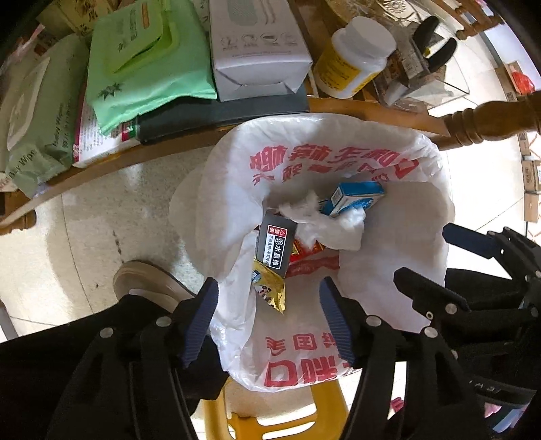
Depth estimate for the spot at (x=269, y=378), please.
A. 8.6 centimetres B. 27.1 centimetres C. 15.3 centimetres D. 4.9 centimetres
C. 15.3 centimetres

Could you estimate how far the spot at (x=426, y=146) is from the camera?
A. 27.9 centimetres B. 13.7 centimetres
B. 13.7 centimetres

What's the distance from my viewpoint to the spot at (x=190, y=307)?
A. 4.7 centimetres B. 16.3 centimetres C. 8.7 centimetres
C. 8.7 centimetres

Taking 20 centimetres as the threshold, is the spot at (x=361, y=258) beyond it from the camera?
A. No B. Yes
B. Yes

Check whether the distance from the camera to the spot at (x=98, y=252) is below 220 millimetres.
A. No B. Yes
A. No

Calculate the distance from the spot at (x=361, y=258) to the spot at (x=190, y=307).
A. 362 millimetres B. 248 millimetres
B. 248 millimetres

